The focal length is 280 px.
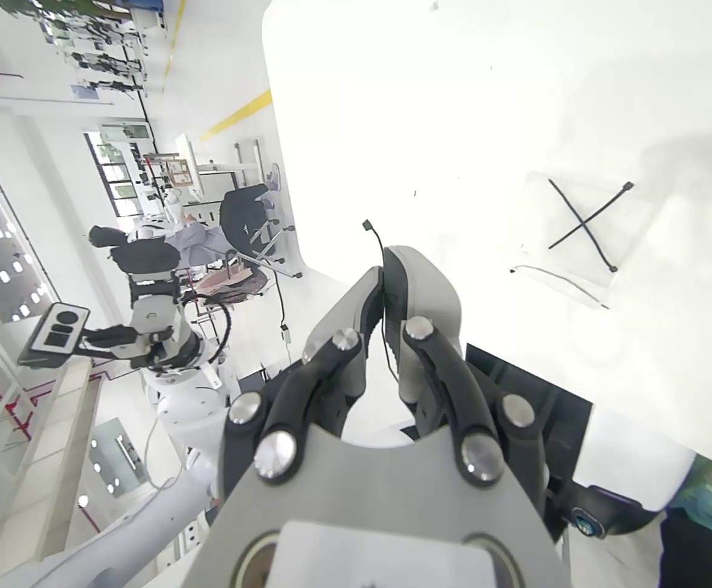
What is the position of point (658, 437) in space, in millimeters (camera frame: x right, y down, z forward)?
(580, 272, 499)

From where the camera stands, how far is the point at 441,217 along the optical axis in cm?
35.2

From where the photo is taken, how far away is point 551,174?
22.7cm

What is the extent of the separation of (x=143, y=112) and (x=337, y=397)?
717.9 centimetres

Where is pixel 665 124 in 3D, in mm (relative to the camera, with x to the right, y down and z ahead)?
(221, -120, 159)

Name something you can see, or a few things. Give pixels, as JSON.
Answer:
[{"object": "thin black zip tie", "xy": [368, 226]}]

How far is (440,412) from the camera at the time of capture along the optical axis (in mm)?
76

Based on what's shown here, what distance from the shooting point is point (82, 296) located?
5.507m

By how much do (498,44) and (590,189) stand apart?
16.3 centimetres

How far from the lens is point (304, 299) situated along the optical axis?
3025mm

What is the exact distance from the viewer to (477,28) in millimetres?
228

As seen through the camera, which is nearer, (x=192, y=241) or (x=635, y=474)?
(x=635, y=474)

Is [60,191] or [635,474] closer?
[635,474]

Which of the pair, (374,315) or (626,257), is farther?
(626,257)

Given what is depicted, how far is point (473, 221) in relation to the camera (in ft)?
1.033

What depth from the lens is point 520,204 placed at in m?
0.260

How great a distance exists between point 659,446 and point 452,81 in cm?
75.3

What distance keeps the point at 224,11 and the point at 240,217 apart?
1.823 metres
